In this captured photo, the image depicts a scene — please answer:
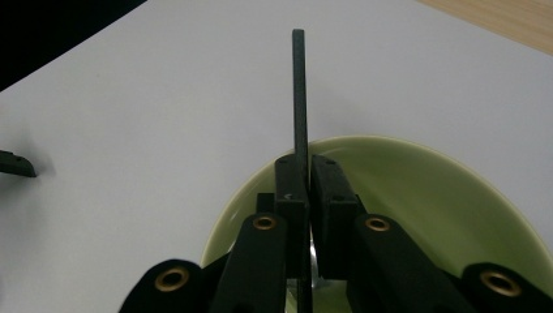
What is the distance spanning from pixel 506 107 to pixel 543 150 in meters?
0.04

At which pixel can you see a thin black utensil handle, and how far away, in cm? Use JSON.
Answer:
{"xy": [298, 98], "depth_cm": 11.4}

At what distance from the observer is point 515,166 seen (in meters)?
0.17

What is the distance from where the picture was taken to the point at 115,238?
20.2cm

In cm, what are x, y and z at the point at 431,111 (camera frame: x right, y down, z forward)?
(11.1, -3.2, 20.2)

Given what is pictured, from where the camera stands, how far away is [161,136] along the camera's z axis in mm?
238

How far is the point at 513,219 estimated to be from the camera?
99 mm

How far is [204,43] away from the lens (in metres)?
0.28

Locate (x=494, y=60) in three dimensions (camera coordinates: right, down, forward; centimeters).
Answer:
(16.4, -7.2, 21.1)

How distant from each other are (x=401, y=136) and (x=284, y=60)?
0.392 ft

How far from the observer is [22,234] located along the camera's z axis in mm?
220

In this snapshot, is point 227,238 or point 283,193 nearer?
point 283,193

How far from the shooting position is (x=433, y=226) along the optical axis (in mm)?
131

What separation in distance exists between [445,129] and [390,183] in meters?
0.09

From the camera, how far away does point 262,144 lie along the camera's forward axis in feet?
0.71

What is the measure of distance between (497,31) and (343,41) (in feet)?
0.46

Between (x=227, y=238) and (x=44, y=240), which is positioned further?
(x=44, y=240)
